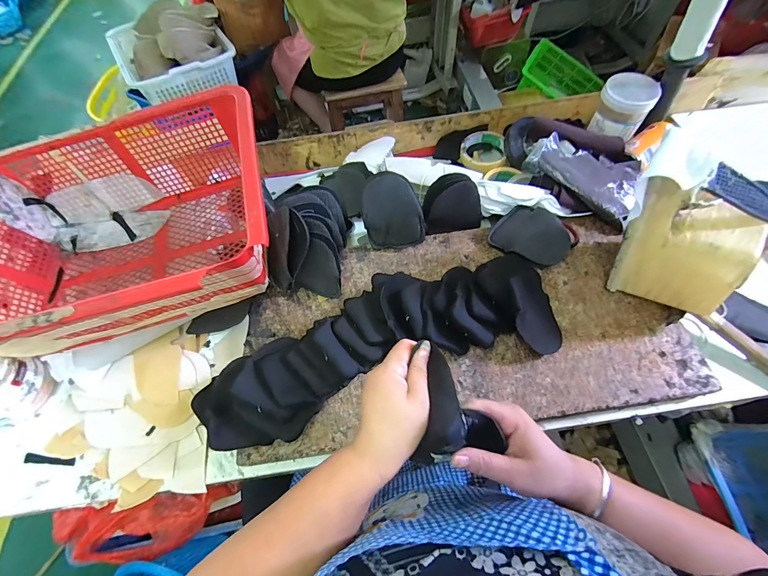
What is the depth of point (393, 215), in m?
0.498
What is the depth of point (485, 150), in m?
0.629
